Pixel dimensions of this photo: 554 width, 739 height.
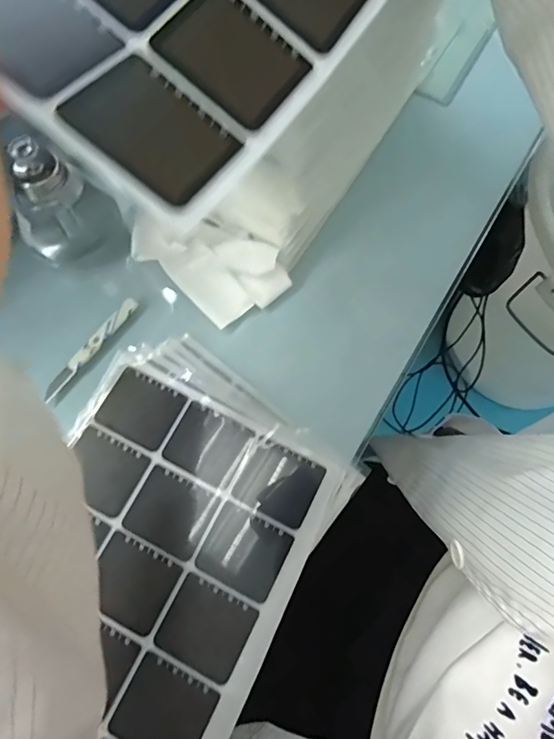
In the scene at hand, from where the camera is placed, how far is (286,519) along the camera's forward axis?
32.1 cm

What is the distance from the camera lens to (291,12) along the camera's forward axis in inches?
7.85

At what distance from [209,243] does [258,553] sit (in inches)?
10.12

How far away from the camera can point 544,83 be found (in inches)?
11.29

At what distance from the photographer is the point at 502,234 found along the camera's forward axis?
2.348 ft

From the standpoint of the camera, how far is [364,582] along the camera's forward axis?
44.6 cm

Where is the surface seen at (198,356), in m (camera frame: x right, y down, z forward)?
(-0.065, -0.011, 0.373)

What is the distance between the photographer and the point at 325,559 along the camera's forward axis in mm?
451

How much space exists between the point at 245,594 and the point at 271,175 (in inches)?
11.09

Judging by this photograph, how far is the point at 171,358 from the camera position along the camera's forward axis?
14.39 inches

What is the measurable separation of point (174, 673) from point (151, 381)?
19.7 centimetres

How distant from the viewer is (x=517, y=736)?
218 mm

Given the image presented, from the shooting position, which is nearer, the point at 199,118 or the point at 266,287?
the point at 199,118

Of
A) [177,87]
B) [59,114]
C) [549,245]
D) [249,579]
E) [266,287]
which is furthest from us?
[549,245]

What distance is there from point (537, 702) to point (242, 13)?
0.351 m

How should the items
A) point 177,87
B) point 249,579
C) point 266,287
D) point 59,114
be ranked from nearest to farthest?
point 59,114 → point 177,87 → point 249,579 → point 266,287

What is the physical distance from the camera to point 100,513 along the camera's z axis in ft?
1.044

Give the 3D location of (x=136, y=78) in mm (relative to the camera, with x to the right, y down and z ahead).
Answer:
(-55, -114, 176)

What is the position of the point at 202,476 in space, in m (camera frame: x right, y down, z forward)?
(-0.054, 0.078, 0.329)

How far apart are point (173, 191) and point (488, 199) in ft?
1.380

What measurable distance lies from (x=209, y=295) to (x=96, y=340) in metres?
0.100

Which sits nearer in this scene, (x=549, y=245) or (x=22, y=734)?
(x=22, y=734)

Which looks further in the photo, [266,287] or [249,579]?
[266,287]
